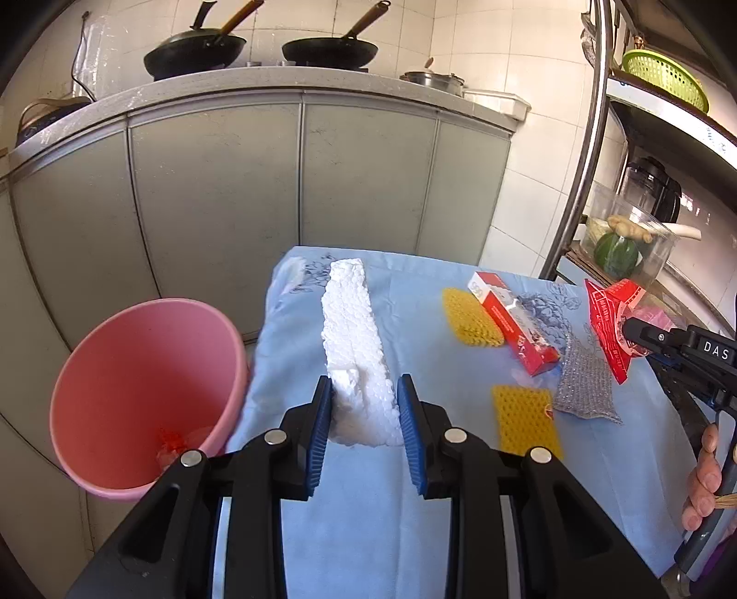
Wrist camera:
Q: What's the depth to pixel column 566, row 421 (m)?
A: 0.205 meters
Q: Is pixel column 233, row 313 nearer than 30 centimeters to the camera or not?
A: Nope
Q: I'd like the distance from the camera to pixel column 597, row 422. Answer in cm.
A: 20.1 centimeters
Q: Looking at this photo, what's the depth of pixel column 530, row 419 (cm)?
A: 19.3 centimeters
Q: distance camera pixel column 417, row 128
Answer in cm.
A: 65.3 centimeters
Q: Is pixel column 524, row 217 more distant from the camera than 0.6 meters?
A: Yep
